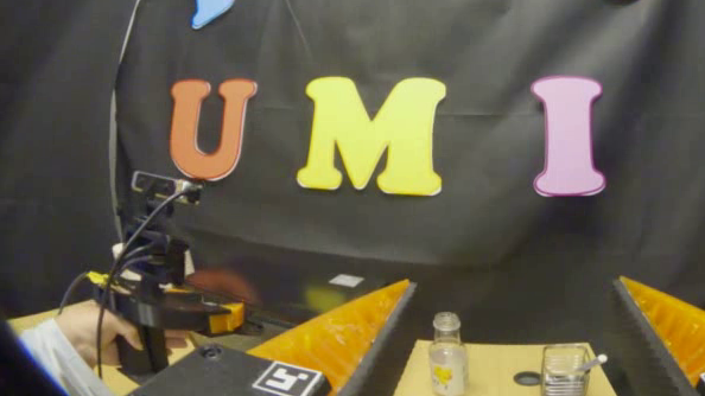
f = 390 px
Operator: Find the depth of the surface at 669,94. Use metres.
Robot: 0.605 metres
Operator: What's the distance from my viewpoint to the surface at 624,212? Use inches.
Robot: 26.8 inches
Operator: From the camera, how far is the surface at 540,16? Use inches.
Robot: 27.5 inches
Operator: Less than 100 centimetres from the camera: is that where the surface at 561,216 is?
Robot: yes
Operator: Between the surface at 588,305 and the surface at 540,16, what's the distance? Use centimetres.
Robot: 79.2 centimetres
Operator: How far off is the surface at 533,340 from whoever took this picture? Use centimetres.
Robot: 78.4 centimetres
